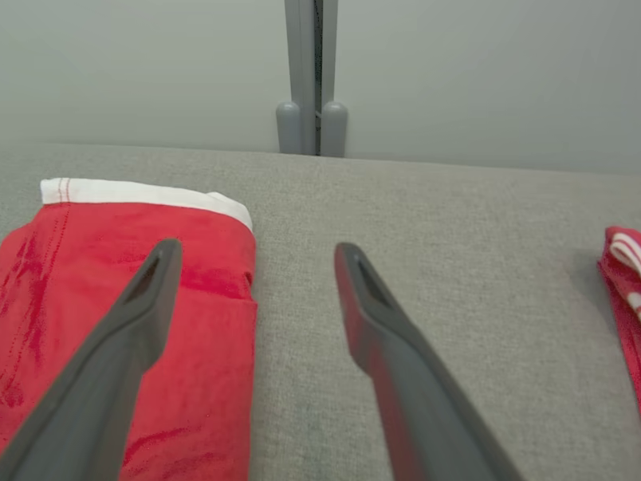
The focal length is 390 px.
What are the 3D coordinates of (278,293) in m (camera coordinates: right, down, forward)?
(-0.027, 0.033, 0.246)

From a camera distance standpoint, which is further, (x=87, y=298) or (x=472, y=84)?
(x=472, y=84)

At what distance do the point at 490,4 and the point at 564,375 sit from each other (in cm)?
41.8

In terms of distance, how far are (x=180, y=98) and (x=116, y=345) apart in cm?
61.6

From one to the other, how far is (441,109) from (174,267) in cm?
55.5

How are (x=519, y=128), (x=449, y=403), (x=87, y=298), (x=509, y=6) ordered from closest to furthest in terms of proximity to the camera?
(x=449, y=403)
(x=87, y=298)
(x=509, y=6)
(x=519, y=128)

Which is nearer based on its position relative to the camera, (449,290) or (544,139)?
(449,290)

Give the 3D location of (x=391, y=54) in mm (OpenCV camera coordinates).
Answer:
(91, -243, 516)

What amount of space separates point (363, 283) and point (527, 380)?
0.561ft

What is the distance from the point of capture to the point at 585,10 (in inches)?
17.80

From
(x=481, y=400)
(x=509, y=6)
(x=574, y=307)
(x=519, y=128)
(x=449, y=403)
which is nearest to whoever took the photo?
(x=449, y=403)

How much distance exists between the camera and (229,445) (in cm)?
16.6

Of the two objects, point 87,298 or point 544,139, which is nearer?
point 87,298

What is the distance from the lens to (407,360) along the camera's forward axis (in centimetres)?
7.6

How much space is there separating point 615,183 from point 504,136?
0.28 meters

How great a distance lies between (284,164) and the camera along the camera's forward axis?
0.35m

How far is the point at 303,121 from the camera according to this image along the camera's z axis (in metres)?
0.61

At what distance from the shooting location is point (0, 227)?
279 mm

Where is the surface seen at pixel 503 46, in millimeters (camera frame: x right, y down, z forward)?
(219, -235, 494)

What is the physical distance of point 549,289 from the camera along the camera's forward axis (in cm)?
25.6

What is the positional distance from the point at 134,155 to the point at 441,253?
28.8 centimetres

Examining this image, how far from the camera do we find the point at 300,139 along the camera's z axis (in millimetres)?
625

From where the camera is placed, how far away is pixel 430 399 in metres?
0.07
